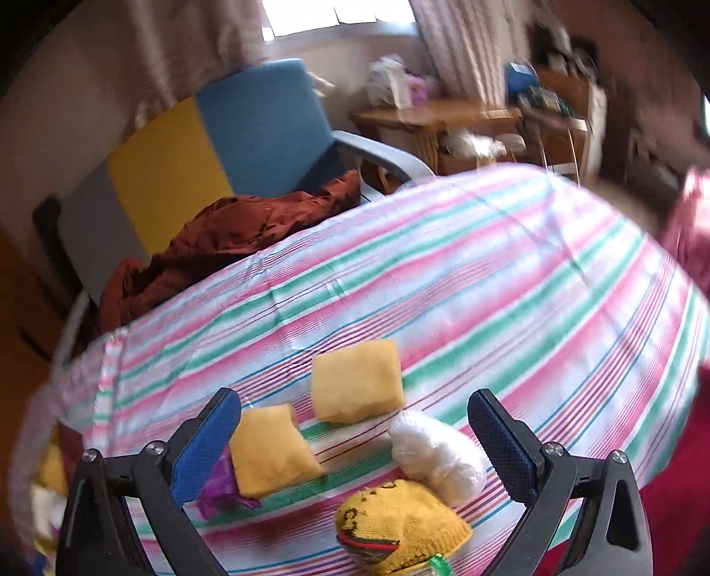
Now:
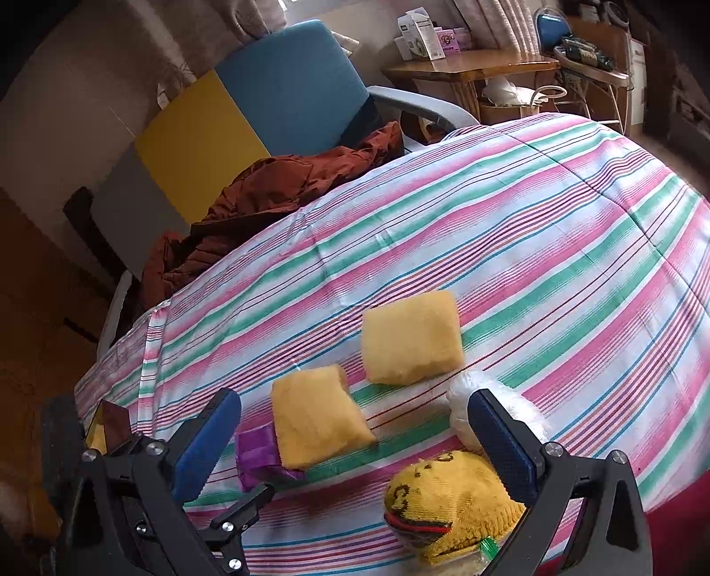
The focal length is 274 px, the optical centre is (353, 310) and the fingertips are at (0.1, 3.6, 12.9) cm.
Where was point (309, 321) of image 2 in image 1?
[262, 363]
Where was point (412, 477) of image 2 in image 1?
[359, 502]
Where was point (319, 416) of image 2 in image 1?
[273, 449]
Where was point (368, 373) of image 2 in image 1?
[317, 412]
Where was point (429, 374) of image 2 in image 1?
[372, 413]
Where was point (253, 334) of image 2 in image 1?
[209, 372]
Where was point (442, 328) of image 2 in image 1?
[385, 372]
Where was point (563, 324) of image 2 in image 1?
[498, 367]
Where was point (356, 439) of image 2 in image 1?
[307, 471]
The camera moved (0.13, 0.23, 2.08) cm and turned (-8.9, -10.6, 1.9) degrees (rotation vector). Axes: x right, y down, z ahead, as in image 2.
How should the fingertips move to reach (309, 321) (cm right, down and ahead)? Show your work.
In image 1: (262, 363)
Lens distortion: small
Corrected for the turn = (262, 363) rotated by (8.9, 10.6, -1.9) degrees = (318, 320)
Shift in x = 318 - 309 = 9 px, too small to triangulate
Depth by eye ≈ 26.4 cm
Right of the camera ≈ -4.4 cm
Down from the camera ≈ 1.1 cm
Offset = (right, down, depth) - fingertips = (-4.4, 1.1, 26.4) - (0.1, 3.6, 12.9) = (-4.5, -2.5, 13.5) cm
Between the fingers? no
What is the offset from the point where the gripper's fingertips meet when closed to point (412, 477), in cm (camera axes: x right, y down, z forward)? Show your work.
In image 1: (359, 502)
Lens distortion: too large to triangulate
Depth by eye ≈ 11.5 cm
Right of the camera ≈ 2.9 cm
Down from the camera ≈ 8.3 cm
Offset = (right, down, depth) - fingertips = (2.9, 8.3, 11.5) - (0.1, 3.6, 12.9) = (2.8, 4.7, -1.4) cm
Between the fingers? no
